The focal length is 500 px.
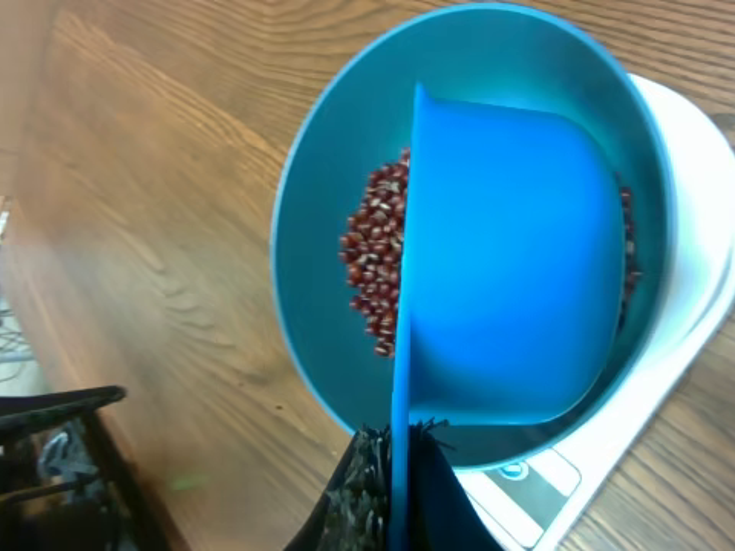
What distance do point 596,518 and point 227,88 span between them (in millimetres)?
424

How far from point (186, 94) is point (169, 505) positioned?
388 mm

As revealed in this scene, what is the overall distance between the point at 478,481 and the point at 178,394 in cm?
31.5

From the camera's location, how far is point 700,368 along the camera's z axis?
0.671ft

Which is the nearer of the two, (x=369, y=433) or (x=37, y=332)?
(x=369, y=433)

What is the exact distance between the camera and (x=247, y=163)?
0.421m

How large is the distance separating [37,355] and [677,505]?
75.8cm

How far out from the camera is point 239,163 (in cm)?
42.7

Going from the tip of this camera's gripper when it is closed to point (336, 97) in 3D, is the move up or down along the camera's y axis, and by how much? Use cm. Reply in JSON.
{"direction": "up", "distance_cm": 11.0}

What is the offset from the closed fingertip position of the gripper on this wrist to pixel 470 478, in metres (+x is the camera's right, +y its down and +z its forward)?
(0.047, 0.072, 0.162)

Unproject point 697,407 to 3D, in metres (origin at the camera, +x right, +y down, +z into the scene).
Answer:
(0.144, 0.058, 0.204)

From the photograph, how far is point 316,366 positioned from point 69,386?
0.542 meters

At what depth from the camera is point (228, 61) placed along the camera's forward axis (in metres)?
0.447

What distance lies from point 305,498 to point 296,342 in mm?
192

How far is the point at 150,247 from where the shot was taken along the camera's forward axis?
20.35 inches

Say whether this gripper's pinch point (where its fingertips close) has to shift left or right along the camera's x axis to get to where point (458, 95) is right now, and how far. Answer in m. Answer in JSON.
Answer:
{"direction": "right", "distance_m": 0.032}

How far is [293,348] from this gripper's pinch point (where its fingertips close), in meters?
0.125

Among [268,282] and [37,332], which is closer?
[268,282]

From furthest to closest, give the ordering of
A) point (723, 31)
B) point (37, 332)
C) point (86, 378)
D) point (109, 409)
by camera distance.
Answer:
point (37, 332) > point (86, 378) > point (109, 409) > point (723, 31)

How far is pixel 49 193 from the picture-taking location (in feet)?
2.304

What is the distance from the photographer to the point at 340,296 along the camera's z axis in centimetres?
23.6

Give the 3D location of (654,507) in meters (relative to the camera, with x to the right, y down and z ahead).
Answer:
(0.130, 0.105, 0.213)

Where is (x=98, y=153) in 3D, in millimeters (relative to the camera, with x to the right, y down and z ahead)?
(-316, -144, 609)

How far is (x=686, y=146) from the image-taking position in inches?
6.93

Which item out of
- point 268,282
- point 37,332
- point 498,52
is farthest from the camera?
point 37,332

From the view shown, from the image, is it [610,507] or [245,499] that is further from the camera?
[245,499]

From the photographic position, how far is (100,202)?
59.8 centimetres
